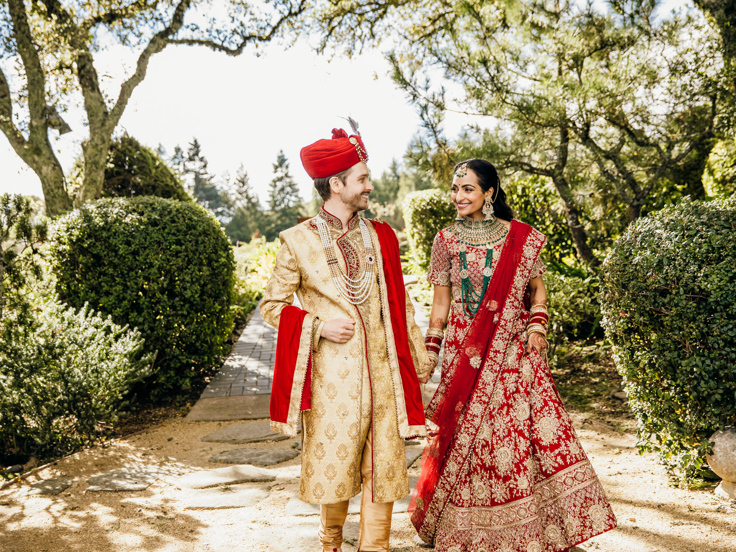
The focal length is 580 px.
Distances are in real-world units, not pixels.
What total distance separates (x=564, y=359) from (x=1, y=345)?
18.0 ft

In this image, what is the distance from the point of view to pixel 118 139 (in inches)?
344

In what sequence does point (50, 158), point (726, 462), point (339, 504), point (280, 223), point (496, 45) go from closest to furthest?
point (339, 504) < point (726, 462) < point (496, 45) < point (50, 158) < point (280, 223)

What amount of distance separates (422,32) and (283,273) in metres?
8.09

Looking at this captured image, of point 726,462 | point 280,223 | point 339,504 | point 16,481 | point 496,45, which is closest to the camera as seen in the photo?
point 339,504

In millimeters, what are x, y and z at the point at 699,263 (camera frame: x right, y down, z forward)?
(1729, -64, 2976)

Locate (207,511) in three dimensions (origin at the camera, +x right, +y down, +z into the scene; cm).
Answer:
(-95, 139, 343)

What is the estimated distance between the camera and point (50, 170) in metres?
7.45

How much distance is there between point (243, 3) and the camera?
31.3 feet

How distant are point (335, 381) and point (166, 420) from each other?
3.80m

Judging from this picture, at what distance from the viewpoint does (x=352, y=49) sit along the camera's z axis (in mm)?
10104

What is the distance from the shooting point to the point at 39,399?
436cm

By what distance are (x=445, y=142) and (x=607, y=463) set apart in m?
2.83

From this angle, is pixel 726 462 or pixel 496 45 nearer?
pixel 726 462

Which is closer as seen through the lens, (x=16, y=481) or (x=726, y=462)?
(x=726, y=462)

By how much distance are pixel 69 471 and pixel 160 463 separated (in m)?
0.60

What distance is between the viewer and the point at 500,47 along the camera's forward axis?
4.94 m

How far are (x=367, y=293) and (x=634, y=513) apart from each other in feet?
6.36

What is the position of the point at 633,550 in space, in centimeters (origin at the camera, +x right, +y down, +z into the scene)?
(122, 127, 263)

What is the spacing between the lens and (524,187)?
27.1 ft

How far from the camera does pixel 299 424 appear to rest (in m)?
5.30

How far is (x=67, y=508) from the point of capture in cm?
351

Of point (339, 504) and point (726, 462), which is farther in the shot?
point (726, 462)
